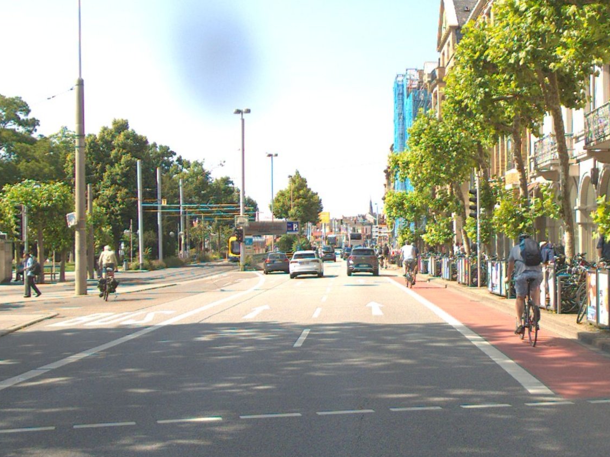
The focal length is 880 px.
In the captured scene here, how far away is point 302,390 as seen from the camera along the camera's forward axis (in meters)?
9.17

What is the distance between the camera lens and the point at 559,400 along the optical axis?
853cm

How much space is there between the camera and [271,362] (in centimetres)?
1169

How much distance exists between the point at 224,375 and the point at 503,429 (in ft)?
14.2

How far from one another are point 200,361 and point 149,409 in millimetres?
3719

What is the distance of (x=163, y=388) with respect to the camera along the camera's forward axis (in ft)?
32.1

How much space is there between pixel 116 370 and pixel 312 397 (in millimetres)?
3424

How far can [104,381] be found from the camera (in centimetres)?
1045

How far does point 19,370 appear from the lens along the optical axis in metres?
11.8

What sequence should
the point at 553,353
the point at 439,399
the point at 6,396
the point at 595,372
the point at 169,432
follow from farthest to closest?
the point at 553,353, the point at 595,372, the point at 6,396, the point at 439,399, the point at 169,432

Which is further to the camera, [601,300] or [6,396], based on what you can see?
[601,300]

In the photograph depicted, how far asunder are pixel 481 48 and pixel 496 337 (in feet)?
32.5

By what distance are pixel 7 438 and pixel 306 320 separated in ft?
37.8

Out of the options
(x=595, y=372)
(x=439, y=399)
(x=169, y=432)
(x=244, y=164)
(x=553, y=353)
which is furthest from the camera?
(x=244, y=164)

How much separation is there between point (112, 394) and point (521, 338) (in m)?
7.33

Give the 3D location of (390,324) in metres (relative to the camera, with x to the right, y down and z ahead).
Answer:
(1.64, 1.77, 16.86)

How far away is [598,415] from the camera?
25.6 ft

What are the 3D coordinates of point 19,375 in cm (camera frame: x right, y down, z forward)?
(-350, 173, 1115)

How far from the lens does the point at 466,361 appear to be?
37.5 ft

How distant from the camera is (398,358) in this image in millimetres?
11807

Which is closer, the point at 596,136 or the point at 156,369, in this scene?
the point at 156,369

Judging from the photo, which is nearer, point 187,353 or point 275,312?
point 187,353

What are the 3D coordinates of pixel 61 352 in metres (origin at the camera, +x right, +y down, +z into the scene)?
(-3.76, 1.84, 13.98)
